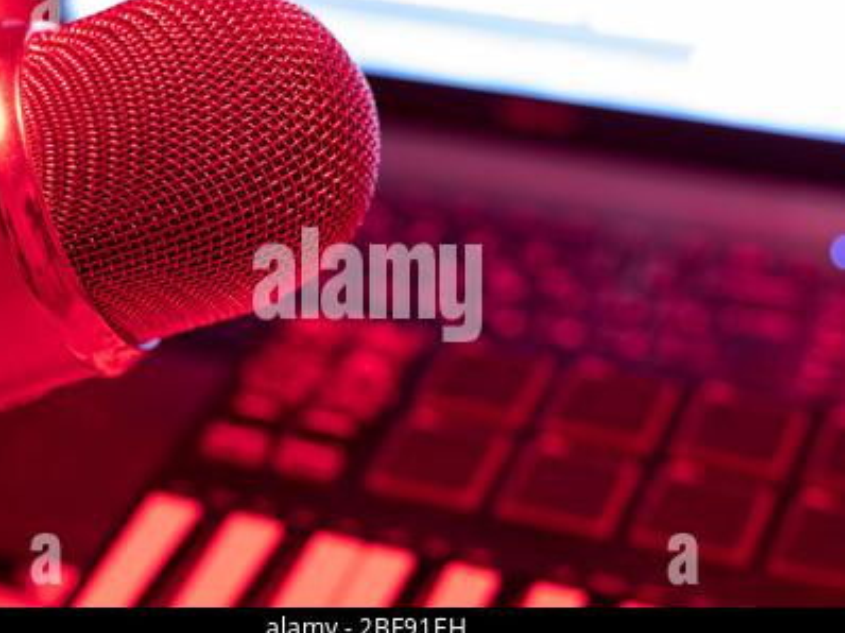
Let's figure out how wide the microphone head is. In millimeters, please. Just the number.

72

